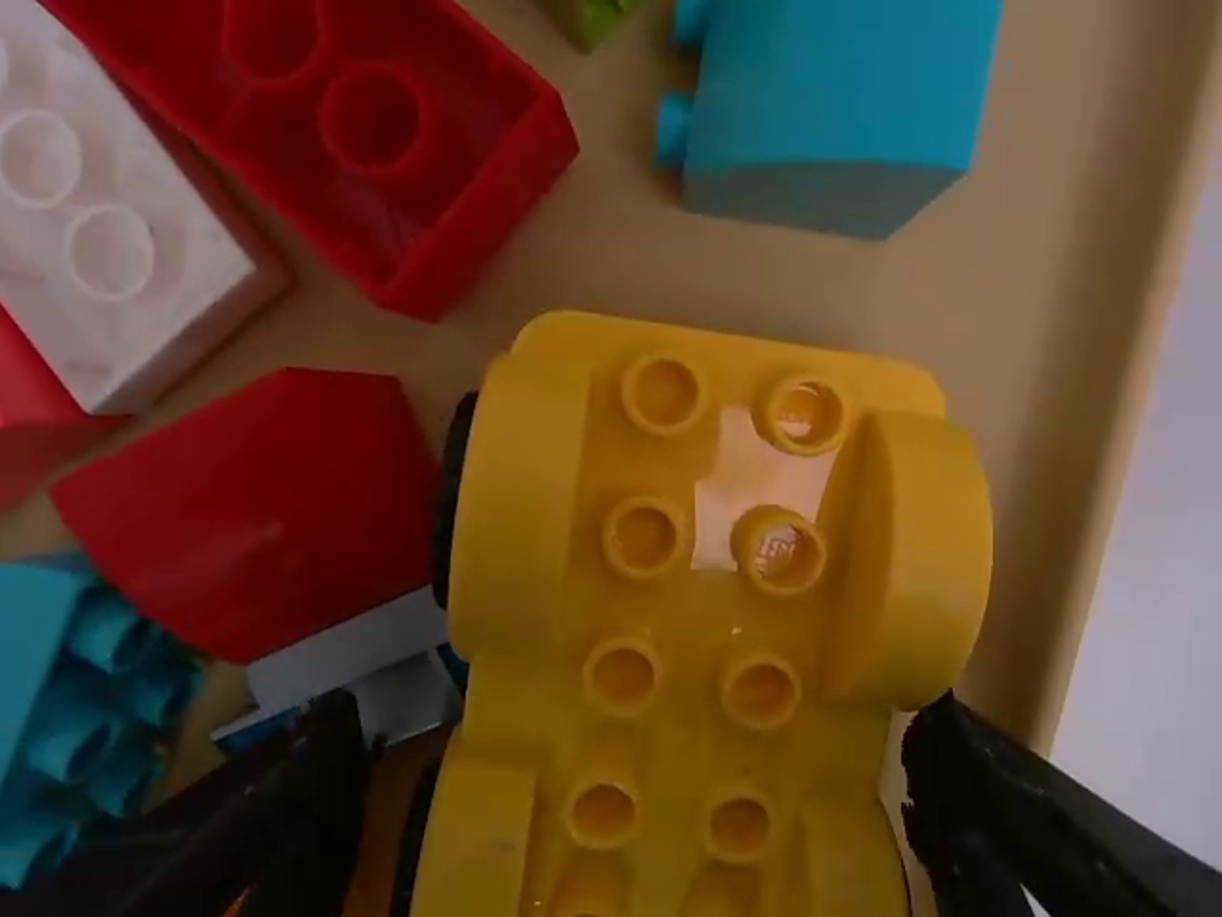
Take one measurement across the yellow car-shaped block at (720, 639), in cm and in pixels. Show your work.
True size ≈ 4.9 cm
Endpoints: (450, 609), (960, 667)
Apparent size = sqrt((960 - 450)^2 + (667 - 609)^2) = 513 px
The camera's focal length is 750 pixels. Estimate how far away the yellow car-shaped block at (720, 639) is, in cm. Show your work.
Distance from the camera = focal length * true size / apparent size = 750 * 4.9 / 513 = 7.2 cm
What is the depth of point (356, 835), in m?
0.086
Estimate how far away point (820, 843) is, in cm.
7.4
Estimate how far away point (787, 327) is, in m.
0.105
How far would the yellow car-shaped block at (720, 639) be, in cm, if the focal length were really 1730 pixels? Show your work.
Distance from the camera = focal length * true size / apparent size = 1730 * 4.9 / 513 = 16.5 cm
